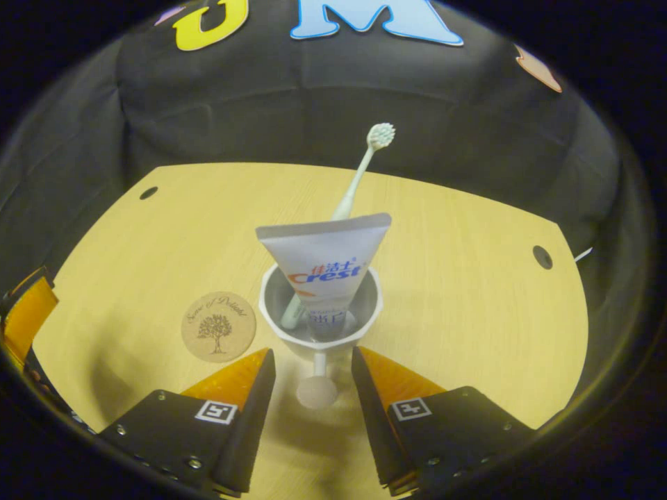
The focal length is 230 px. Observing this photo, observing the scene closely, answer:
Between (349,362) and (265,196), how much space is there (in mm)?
311

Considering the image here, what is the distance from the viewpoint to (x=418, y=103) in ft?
1.062

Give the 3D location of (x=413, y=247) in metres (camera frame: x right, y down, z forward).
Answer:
(0.108, -0.004, 0.289)

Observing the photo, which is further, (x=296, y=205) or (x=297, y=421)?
(x=296, y=205)

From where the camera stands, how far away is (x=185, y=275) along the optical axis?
0.246 meters

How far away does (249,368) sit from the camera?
0.107 metres

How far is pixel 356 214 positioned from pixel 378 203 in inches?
2.14

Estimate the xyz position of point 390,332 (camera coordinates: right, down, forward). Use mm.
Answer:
(60, 95, 210)

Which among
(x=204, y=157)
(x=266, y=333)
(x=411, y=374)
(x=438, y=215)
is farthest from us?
(x=204, y=157)

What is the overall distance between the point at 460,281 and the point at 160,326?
0.382 metres

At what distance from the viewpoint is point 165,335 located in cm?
18.9

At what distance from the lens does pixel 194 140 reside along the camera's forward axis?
1.569ft

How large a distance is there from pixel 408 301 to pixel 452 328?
0.064 metres

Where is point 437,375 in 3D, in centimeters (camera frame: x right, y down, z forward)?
(10.9, 14.1, 17.5)

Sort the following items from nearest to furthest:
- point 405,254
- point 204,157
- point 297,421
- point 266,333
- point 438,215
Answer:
1. point 297,421
2. point 266,333
3. point 405,254
4. point 438,215
5. point 204,157

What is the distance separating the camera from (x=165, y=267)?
0.830 ft

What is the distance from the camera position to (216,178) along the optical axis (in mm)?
410

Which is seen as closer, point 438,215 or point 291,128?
point 438,215

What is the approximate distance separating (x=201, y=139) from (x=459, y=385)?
0.783m

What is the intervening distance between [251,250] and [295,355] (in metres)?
0.160

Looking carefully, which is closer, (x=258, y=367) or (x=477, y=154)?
(x=258, y=367)

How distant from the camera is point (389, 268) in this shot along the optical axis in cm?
26.5

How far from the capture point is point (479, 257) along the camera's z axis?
0.905 ft
